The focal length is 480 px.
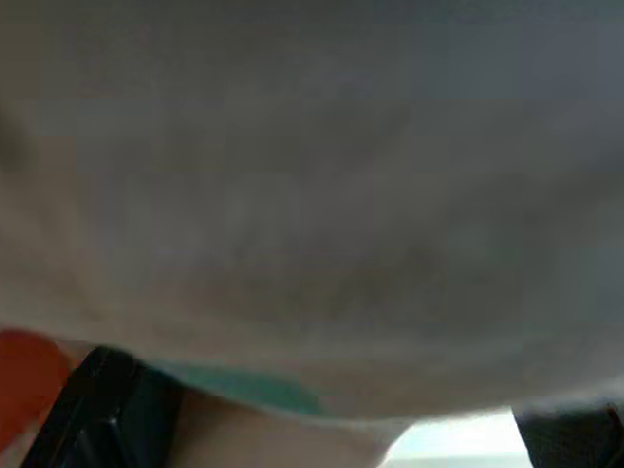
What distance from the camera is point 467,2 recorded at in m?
0.07

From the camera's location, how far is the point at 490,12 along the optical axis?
0.07 m

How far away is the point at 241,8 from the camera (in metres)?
0.07

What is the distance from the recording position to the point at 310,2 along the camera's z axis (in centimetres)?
6.4

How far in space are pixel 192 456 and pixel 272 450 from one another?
0.01m

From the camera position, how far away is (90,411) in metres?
0.07

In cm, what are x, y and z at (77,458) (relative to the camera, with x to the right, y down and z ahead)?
(-3.2, 3.1, 6.5)

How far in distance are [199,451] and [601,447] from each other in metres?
0.06

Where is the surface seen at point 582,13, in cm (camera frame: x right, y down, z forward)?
(3.6, -3.0, 6.4)

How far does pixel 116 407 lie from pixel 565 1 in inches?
3.34

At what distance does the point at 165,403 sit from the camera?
0.08 metres

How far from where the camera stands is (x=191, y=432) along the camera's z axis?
0.08 m

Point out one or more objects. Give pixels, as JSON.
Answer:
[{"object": "fabric", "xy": [300, 181]}]

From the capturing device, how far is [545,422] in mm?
80
